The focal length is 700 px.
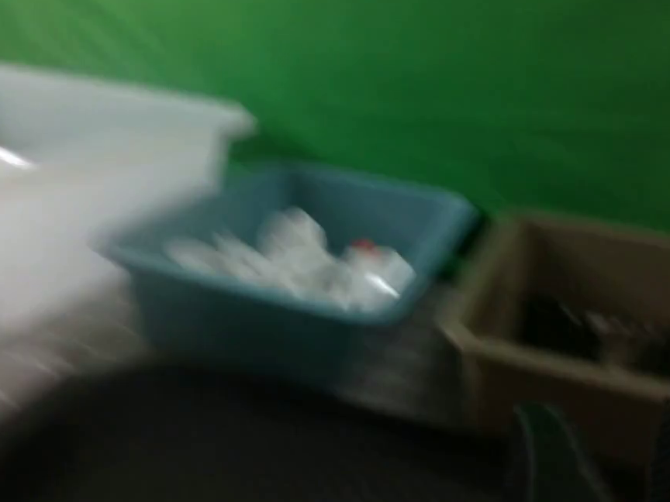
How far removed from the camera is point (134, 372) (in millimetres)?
503

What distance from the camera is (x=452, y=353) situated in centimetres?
57.2

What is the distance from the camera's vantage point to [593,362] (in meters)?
0.56

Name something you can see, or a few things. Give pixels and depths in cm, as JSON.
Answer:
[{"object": "tray", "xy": [193, 459], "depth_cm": 41.9}]

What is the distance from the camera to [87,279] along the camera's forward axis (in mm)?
581

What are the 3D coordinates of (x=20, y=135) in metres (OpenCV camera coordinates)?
(-0.374, -0.138, 0.857)

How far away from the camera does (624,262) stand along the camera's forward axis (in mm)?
632

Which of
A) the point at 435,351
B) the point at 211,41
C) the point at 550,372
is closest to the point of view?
the point at 550,372

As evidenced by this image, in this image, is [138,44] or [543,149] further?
[138,44]

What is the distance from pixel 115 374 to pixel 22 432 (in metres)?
0.11

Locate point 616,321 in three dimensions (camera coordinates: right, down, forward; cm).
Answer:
(25.9, 6.5, 64.1)

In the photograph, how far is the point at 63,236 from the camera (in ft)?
1.74

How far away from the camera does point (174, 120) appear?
0.75 m

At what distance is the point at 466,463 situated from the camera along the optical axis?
434mm

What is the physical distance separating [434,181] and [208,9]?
29.6cm

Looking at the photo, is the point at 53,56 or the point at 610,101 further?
the point at 53,56

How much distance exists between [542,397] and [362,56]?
407 mm

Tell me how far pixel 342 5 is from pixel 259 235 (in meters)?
0.23
